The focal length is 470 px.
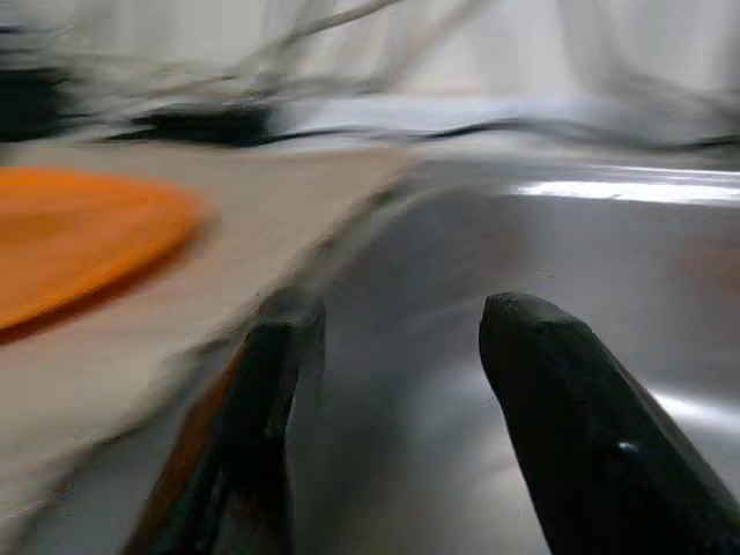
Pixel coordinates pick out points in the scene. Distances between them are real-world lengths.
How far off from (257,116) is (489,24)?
8.81 inches

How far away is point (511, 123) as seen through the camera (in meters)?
0.403

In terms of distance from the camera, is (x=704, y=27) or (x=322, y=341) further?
(x=704, y=27)

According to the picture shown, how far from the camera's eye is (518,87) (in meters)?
0.401

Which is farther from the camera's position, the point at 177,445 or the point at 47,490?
the point at 47,490

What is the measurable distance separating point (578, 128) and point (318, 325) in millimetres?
369

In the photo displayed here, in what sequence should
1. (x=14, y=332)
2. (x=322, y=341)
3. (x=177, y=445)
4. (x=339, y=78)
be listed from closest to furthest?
(x=177, y=445) < (x=322, y=341) < (x=14, y=332) < (x=339, y=78)

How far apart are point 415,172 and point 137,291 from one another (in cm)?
18.5

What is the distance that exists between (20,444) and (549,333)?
12.1 cm

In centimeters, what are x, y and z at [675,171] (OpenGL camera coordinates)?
(20.2, 6.5, -30.2)

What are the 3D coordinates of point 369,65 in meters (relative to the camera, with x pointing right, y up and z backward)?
(-0.002, 0.195, -0.436)

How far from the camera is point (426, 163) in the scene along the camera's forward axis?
321mm

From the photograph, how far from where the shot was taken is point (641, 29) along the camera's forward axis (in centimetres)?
35.1

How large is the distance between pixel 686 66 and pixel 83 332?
1.417 ft

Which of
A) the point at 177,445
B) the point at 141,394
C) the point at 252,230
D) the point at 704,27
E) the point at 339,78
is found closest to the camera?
the point at 177,445

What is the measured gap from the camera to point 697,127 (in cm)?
35.0

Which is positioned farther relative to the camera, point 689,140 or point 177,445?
point 689,140

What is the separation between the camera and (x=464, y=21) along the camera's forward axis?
1.288ft

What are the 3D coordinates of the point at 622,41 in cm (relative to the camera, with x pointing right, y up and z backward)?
(19.8, 18.0, -35.8)

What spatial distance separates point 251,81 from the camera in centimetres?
47.7

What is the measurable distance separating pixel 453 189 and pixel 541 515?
25.2 centimetres

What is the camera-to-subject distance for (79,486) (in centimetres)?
10.0

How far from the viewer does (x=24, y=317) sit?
0.157 m
